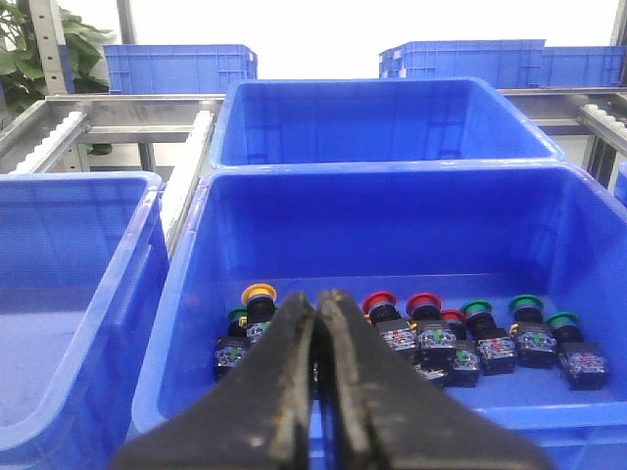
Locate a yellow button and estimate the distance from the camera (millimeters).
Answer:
(260, 290), 521 millimeters

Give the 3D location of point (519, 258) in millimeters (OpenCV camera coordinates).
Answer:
(264, 58, 621)

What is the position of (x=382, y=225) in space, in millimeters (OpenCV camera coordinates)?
(83, 15, 583)

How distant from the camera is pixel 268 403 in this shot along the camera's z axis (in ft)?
0.225

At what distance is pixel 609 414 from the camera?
29.2 centimetres

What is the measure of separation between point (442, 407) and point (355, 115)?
0.801m

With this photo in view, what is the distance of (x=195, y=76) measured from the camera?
151.2 cm

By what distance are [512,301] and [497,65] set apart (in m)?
1.182

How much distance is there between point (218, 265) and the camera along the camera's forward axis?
1.793ft

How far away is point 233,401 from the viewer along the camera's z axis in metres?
0.069

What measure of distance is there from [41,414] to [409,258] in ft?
1.429

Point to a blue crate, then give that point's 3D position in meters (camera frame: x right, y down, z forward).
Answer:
(185,323), at (-0.102, 0.087, 0.380)

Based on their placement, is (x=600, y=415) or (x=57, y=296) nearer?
(x=600, y=415)

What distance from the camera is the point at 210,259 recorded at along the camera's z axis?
0.495m

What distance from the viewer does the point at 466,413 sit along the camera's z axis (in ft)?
0.214

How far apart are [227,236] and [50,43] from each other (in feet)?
3.345

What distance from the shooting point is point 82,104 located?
117.0 cm

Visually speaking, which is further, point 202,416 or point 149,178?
point 149,178

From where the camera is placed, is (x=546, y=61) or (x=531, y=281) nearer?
(x=531, y=281)
